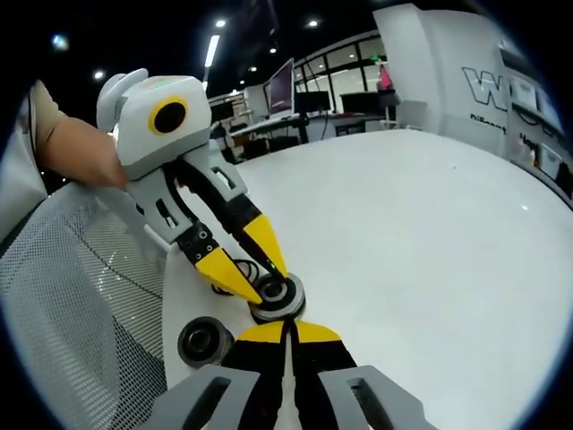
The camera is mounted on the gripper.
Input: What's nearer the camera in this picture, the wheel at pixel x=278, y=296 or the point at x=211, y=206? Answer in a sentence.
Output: It looks like the wheel at pixel x=278, y=296 is nearer.
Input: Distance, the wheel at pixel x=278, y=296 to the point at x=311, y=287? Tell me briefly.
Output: roughly 1.5 in
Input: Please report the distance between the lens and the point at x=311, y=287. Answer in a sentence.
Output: The point at x=311, y=287 sits about 5.9 in away.
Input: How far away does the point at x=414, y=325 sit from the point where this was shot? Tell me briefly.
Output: About 3.9 in from the camera.
